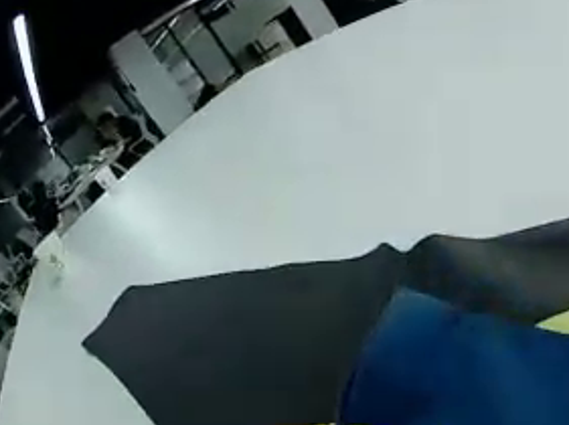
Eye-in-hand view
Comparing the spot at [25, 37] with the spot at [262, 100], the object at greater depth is the spot at [25, 37].
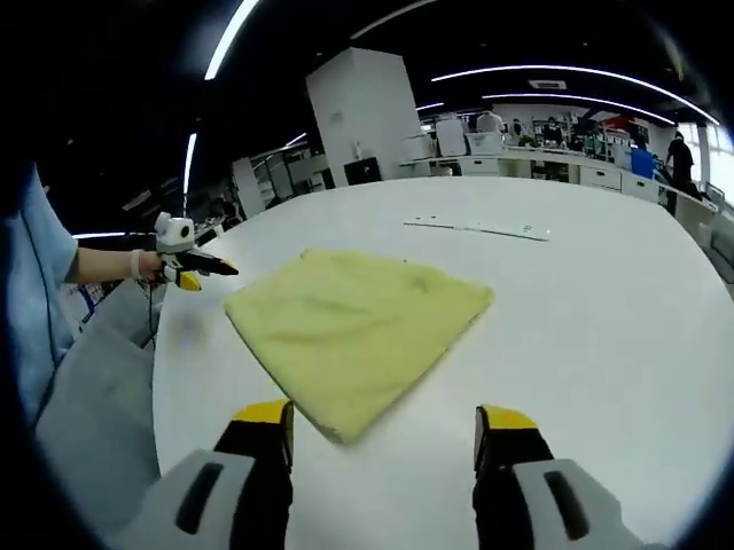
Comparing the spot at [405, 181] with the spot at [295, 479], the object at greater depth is the spot at [405, 181].
